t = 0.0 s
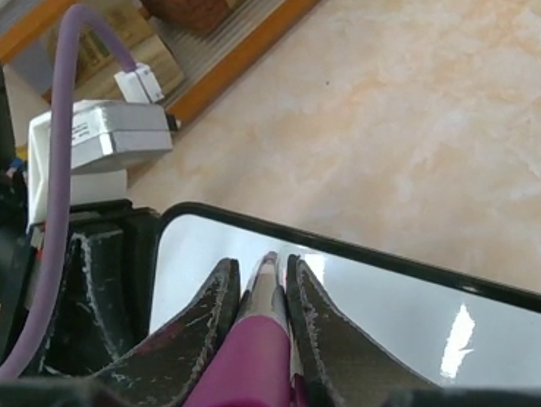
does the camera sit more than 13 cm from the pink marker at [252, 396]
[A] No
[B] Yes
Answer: A
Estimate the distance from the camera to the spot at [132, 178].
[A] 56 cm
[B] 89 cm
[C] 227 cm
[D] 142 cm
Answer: A
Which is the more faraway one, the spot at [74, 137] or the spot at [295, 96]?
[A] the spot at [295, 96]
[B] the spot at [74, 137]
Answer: A
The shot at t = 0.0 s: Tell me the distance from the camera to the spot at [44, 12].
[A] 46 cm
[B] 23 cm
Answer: A
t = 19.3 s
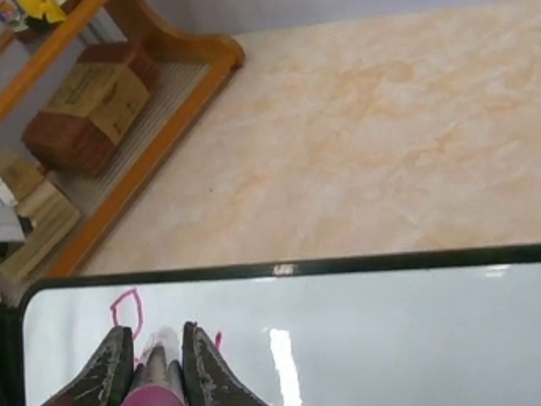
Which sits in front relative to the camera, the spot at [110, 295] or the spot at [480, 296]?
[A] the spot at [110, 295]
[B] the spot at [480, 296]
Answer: B
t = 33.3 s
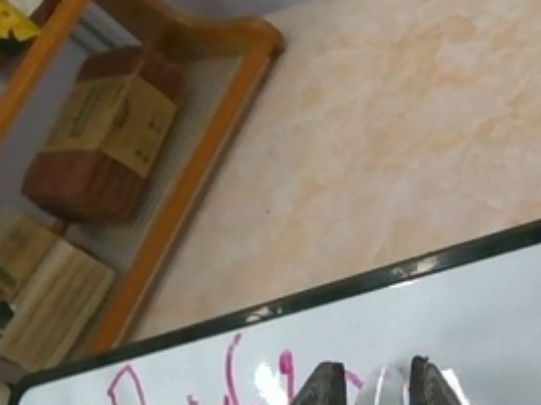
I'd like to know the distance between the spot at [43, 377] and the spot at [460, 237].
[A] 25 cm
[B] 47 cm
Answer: A
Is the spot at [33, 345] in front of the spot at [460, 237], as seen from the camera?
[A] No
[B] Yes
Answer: A
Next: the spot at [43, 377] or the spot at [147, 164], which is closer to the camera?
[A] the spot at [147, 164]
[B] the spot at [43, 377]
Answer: B
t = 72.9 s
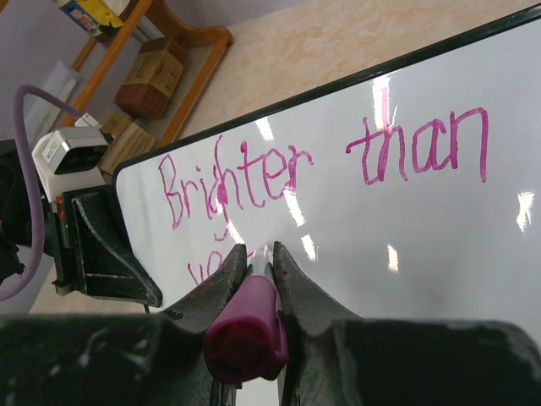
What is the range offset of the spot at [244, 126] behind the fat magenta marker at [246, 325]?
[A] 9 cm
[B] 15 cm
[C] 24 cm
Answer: B
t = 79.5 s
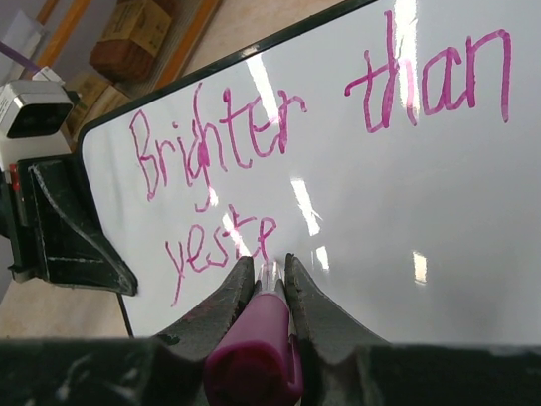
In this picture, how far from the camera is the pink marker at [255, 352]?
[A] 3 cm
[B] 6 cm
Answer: B
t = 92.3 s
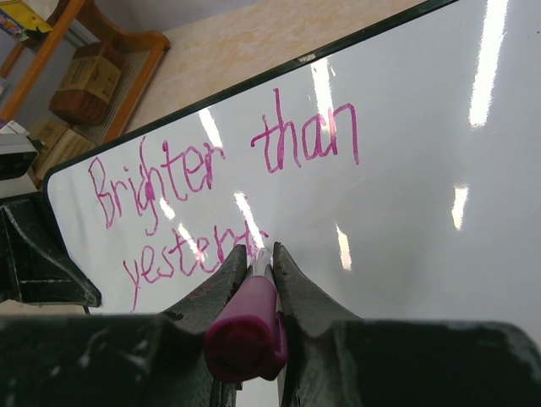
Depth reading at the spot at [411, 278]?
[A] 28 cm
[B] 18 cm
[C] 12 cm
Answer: B
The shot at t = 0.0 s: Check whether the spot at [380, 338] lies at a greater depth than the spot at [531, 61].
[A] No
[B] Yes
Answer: A
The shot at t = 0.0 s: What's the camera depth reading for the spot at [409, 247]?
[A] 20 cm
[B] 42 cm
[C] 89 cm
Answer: B
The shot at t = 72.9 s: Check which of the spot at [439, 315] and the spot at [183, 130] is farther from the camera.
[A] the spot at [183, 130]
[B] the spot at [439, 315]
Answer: A
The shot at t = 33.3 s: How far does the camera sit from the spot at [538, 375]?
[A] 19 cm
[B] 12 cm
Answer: A
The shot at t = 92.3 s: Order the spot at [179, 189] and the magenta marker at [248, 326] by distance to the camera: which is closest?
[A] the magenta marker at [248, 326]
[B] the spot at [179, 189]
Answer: A
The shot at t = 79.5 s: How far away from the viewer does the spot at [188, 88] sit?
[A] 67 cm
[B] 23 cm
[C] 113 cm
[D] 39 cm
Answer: B
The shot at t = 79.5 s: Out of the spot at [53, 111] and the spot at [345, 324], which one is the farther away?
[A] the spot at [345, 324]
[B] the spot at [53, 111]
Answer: B
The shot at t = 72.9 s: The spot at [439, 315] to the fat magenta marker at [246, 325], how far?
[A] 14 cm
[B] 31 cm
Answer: A
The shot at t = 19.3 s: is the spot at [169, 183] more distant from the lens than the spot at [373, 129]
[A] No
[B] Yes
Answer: B
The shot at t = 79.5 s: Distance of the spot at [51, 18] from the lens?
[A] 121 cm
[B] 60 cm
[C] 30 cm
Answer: B
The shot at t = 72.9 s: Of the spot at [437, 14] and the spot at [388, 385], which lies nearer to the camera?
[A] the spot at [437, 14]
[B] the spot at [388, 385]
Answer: B
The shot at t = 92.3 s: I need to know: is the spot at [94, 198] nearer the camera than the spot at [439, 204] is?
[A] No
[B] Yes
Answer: A
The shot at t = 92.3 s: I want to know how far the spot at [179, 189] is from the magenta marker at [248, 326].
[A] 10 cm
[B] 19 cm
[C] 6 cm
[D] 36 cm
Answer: B
